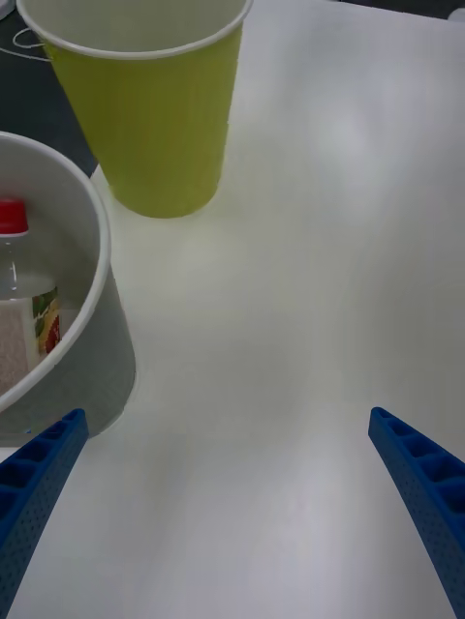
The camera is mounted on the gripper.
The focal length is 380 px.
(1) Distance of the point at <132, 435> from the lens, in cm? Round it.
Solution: 39 cm or so.
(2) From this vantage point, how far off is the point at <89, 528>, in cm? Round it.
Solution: Estimated at 35 cm.
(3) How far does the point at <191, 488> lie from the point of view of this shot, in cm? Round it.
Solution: Approximately 37 cm.
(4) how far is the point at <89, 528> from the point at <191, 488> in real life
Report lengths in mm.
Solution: Around 100 mm, point to point.
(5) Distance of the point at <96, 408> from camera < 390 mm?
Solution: Yes.
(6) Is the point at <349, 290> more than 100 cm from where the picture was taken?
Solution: No.
